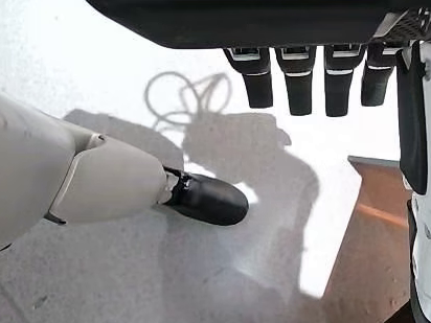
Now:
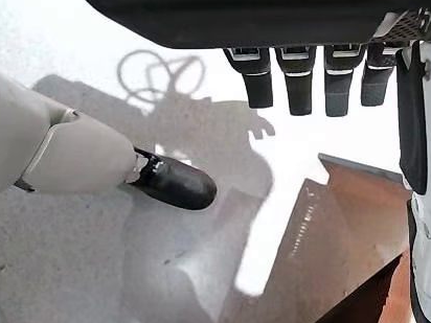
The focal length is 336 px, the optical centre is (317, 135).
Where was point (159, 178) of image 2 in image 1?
[191, 195]
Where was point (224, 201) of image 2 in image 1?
[257, 213]
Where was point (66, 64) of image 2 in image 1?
[90, 90]
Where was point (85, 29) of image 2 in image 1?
[106, 54]
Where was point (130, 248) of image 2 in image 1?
[167, 269]
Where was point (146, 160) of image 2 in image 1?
[177, 178]
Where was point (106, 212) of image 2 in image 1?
[141, 235]
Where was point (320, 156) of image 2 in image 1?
[350, 158]
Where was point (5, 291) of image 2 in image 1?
[49, 322]
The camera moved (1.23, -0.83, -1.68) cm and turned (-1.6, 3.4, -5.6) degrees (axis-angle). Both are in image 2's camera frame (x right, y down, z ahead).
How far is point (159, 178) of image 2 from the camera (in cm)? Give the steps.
In image 1: (191, 195)
Lens distortion: small
Without the rotation = (191, 195) rotated by (1.6, -3.4, 5.6) degrees = (163, 173)
Parallax in y = 173 - 178 = -5 px, too small to triangulate
Estimated depth ≈ 39.8 cm
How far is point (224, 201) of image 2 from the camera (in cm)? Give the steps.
In image 1: (257, 213)
Lens distortion: small
Without the rotation = (257, 213) rotated by (1.6, -3.4, 5.6) degrees = (230, 197)
Parallax in x = 230 - 224 = 6 px, too small to triangulate
Estimated depth ≈ 46.6 cm
